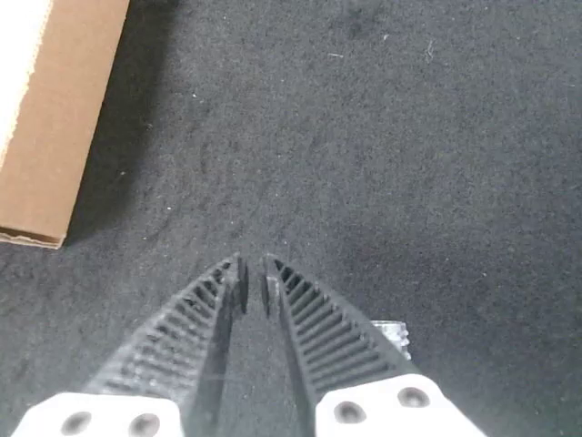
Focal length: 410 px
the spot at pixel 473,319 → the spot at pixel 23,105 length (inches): 7.4
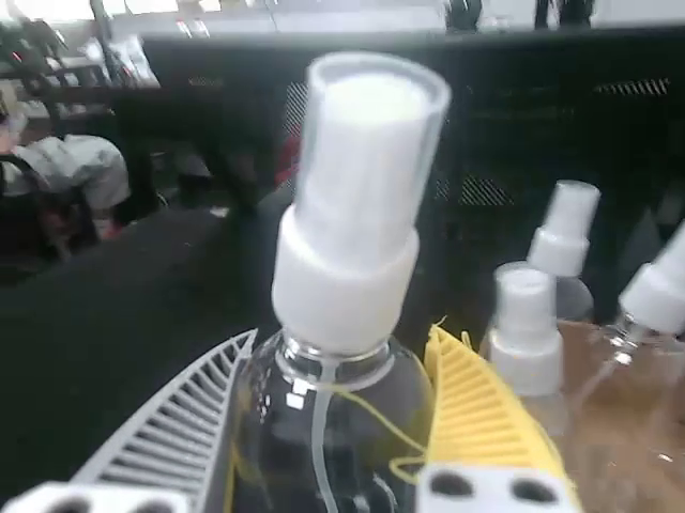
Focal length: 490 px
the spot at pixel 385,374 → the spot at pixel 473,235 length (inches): 15.6
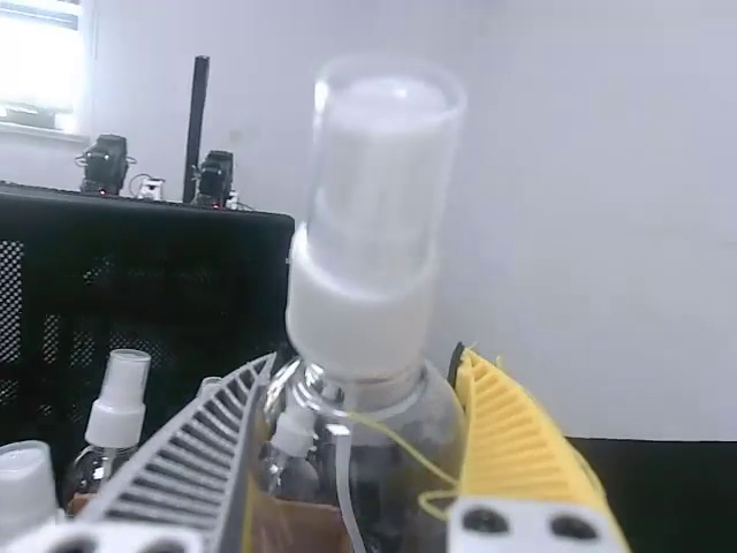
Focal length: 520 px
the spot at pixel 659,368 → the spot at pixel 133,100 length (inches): 64.0
